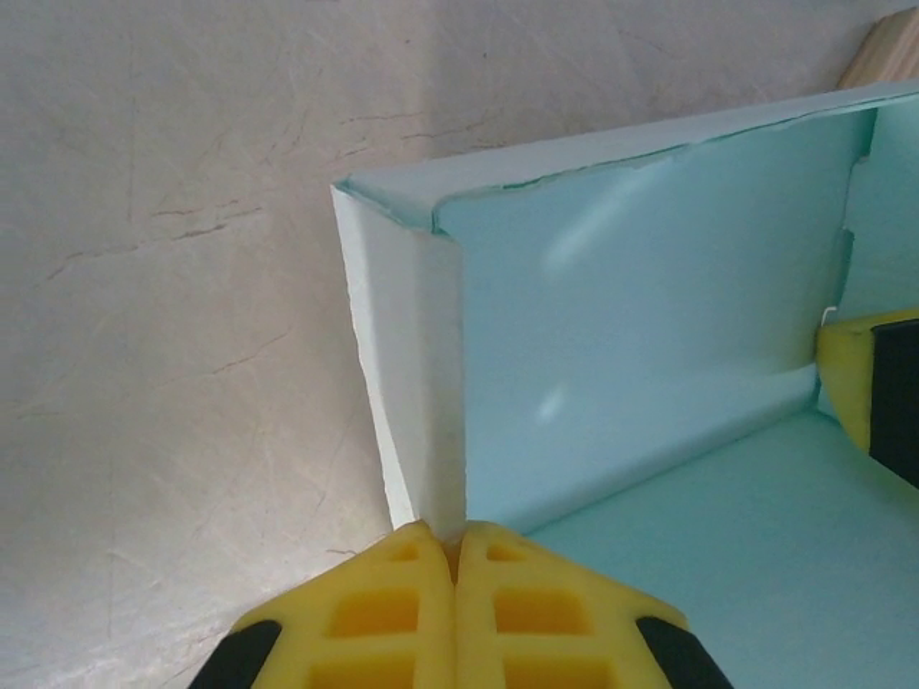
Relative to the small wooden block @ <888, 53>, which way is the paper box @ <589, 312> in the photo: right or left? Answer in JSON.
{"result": "left"}
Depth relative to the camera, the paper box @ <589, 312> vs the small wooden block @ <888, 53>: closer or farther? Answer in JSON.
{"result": "closer"}
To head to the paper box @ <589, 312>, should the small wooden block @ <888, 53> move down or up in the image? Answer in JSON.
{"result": "down"}
